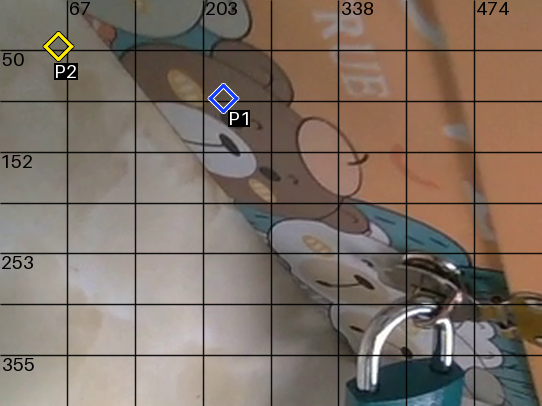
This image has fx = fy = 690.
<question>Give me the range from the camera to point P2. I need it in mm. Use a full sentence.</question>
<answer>From the lens, point P2 is about 104 millimetres away.</answer>
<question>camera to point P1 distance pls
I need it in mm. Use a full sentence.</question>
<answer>Point P1 appears at a camera distance of 105 millimetres.</answer>
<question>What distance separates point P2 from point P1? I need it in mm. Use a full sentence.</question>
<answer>The 3D distance between point P2 and point P1 comes to 25 millimetres.</answer>
